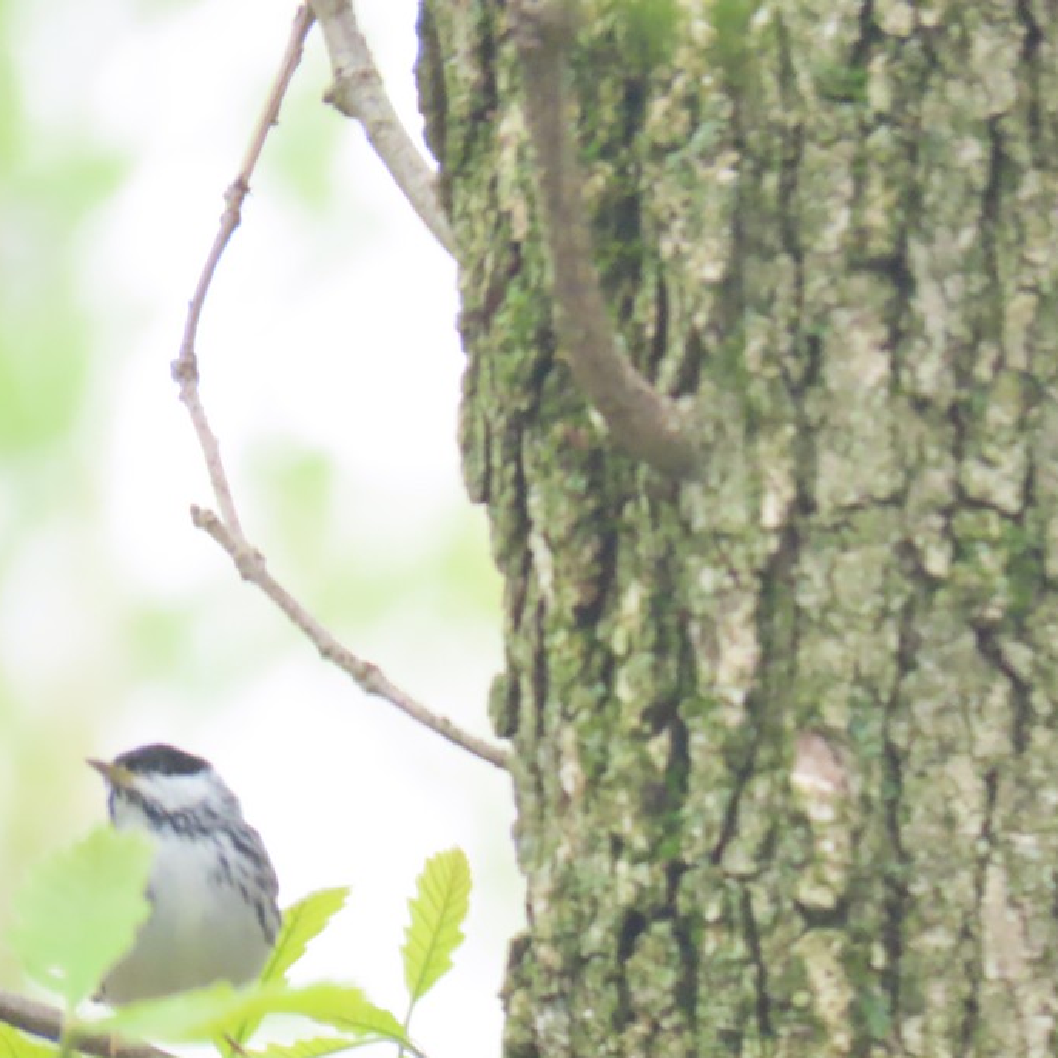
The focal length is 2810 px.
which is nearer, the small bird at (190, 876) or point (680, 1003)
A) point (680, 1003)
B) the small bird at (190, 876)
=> A)
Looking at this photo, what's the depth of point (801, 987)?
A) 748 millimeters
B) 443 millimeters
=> B)
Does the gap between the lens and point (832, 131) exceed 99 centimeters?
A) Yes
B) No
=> B)
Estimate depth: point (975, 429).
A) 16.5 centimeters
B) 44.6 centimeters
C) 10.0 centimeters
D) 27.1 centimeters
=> B)
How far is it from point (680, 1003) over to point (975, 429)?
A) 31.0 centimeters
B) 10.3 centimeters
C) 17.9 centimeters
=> B)
